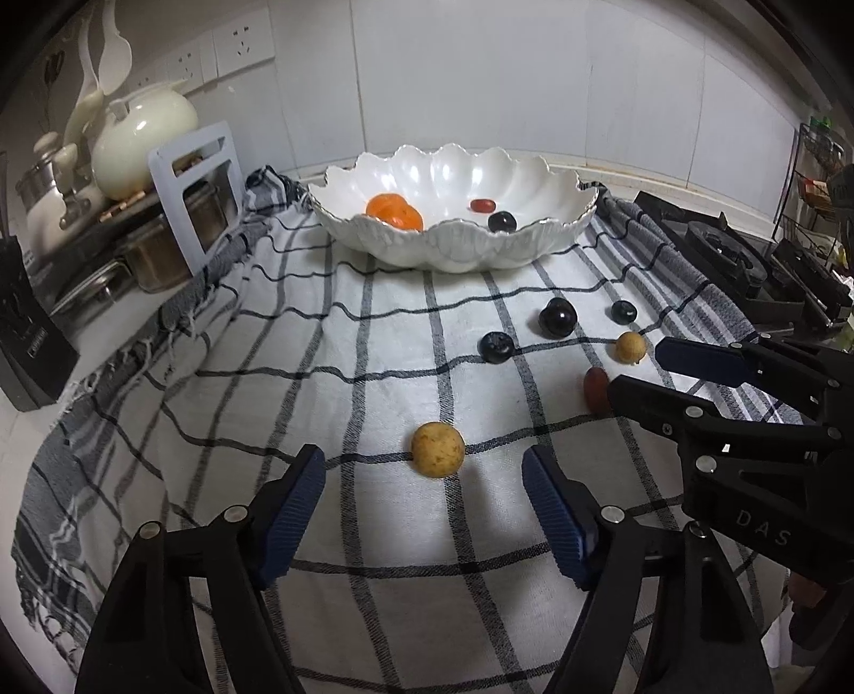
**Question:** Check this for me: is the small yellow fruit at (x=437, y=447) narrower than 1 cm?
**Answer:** No.

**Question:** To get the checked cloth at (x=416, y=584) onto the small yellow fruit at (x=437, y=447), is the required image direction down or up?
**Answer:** Up.

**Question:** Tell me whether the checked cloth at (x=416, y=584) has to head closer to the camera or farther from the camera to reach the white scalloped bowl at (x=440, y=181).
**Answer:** Farther.

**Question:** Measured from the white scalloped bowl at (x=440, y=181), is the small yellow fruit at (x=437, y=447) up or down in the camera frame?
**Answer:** Down.

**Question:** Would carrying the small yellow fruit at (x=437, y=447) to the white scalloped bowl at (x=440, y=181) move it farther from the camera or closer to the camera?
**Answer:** Farther.

